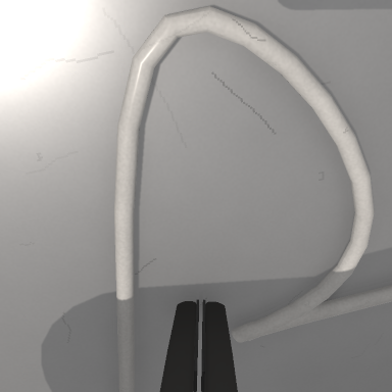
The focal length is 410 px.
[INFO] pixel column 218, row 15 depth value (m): 0.07
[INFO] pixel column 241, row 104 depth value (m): 0.09
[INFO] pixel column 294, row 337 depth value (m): 0.13
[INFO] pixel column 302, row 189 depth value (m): 0.10
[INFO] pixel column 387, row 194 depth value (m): 0.10
